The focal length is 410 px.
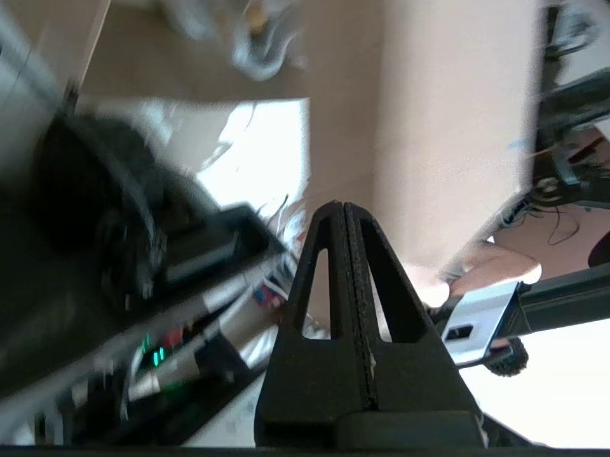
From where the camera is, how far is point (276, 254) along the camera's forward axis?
0.480 metres

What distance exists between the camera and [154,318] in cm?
32.7

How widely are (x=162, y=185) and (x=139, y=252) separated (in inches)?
5.57

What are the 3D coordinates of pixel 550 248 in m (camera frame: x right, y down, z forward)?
(0.890, 0.073, 1.502)

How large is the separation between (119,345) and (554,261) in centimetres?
156.3

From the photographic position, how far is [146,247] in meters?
0.321

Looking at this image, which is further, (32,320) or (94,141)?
(94,141)

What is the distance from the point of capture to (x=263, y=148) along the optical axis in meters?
0.867

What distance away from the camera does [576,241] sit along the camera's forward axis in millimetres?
1473

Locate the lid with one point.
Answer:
(446, 127)

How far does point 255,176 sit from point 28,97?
1.774ft

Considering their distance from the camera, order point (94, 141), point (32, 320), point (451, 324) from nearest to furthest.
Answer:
point (32, 320)
point (94, 141)
point (451, 324)

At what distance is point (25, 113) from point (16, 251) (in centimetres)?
15.2

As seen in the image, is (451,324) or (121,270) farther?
(451,324)

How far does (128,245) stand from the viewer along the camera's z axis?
0.326 meters

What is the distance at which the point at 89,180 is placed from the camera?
0.393 metres

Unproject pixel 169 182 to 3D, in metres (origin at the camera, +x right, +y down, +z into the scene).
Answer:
(-0.150, -0.051, 0.457)

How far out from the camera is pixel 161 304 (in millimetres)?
334
